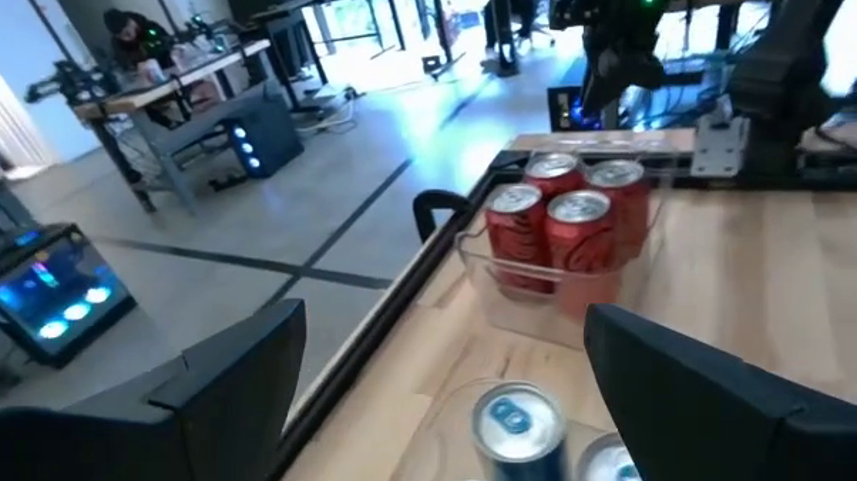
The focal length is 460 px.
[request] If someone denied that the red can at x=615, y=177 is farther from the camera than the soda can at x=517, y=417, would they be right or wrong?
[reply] wrong
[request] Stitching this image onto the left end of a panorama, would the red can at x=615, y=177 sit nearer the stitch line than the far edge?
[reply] yes
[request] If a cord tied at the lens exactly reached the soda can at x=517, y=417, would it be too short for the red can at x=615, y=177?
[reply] yes
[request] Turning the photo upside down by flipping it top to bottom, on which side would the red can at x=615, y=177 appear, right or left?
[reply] right
